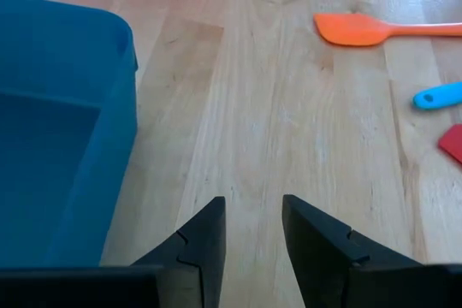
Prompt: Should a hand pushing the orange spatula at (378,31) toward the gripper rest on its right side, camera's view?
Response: yes

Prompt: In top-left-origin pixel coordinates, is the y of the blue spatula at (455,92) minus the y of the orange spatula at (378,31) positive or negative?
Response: positive

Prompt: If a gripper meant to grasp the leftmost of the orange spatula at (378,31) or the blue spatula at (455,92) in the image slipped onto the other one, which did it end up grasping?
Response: the blue spatula

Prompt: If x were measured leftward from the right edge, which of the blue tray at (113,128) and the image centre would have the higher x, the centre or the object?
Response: the object

